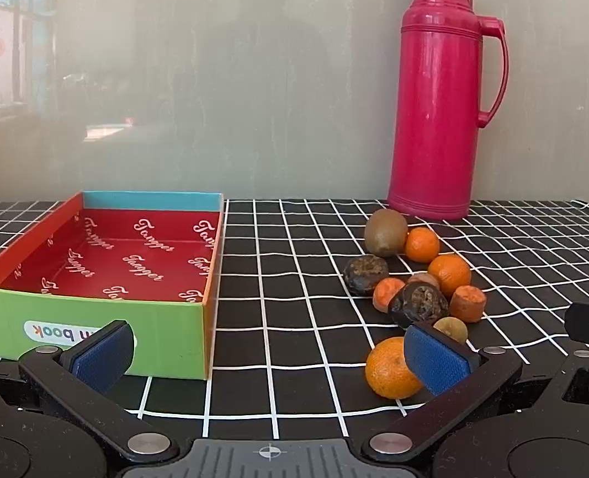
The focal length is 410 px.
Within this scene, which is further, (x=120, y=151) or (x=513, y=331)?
(x=120, y=151)

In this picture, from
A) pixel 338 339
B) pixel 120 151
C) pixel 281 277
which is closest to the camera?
pixel 338 339

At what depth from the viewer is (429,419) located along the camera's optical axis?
0.069 metres

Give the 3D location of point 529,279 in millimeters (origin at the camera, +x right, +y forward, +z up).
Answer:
(257, 399, -46)

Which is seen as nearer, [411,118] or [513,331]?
[513,331]

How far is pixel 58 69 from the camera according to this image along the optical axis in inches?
21.52

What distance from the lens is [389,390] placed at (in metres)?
0.228

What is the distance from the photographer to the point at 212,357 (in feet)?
0.888

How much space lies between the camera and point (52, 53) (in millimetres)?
536

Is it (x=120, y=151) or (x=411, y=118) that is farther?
(x=120, y=151)

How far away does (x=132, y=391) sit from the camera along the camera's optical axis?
0.228 metres

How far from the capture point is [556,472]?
0.048 metres

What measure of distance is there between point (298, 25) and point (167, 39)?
0.667ft

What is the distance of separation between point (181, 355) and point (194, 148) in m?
0.452

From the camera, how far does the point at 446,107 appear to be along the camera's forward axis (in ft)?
1.749

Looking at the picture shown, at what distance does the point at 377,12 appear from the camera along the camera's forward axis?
0.581 meters

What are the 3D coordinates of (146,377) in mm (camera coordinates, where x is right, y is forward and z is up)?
(-93, 241, -89)

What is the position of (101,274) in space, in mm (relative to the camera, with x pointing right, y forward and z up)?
(-180, 358, -35)

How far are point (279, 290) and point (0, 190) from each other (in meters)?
0.573

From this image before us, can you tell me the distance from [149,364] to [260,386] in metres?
0.070

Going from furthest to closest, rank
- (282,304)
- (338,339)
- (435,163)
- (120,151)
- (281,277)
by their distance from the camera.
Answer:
(120,151) > (435,163) > (281,277) > (282,304) > (338,339)

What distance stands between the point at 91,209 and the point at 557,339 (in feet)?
1.586

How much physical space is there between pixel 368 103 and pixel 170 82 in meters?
0.314
